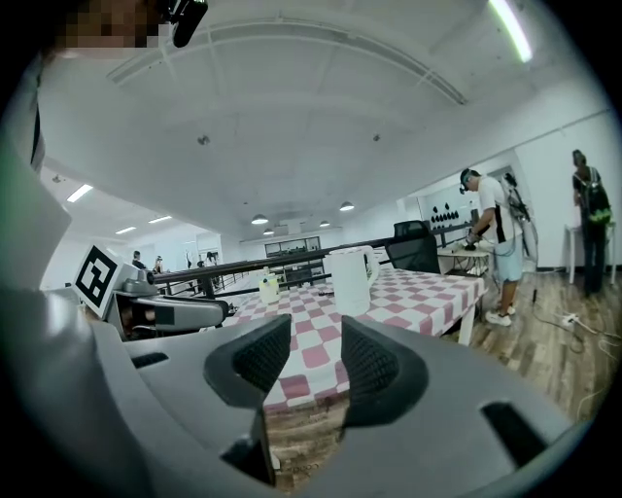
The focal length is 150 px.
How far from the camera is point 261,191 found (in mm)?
5000

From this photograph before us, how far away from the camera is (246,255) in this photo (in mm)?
7659

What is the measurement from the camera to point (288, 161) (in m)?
3.698

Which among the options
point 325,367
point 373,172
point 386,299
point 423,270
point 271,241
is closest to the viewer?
point 325,367

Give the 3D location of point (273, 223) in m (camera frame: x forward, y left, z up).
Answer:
(7.334, 1.987, 1.178)

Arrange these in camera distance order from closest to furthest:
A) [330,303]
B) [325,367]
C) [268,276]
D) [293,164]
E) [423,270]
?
[325,367] → [330,303] → [268,276] → [423,270] → [293,164]

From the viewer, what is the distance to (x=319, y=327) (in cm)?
48.2

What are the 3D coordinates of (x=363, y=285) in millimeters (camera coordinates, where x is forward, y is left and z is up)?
(538, -199, -152)

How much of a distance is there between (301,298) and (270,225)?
22.876 feet

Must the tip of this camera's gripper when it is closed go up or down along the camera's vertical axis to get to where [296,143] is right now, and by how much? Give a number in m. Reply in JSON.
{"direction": "up", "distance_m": 2.470}

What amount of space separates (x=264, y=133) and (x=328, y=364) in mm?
3623

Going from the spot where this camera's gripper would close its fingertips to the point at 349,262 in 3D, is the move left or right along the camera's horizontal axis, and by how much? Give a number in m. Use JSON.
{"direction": "right", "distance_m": 0.143}

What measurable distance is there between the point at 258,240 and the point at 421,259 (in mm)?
7626

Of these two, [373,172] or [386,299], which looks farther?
[373,172]

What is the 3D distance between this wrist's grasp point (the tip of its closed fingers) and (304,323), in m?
0.485

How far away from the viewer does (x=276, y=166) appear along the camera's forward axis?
12.502 feet

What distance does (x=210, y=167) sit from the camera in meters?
3.113

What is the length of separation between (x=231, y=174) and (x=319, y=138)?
2.626 metres

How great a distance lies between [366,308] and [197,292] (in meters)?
4.179

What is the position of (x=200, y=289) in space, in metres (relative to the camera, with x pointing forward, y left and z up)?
(3.335, 3.028, -1.174)

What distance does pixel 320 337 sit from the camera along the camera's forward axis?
415 mm

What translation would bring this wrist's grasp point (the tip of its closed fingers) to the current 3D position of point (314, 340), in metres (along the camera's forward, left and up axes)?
(0.296, -0.013, -0.237)

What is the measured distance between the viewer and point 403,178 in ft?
11.571

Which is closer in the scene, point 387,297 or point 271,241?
point 387,297

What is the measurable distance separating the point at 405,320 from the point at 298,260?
36.07 inches

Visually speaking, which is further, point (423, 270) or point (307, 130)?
point (307, 130)

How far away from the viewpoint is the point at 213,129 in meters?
2.032
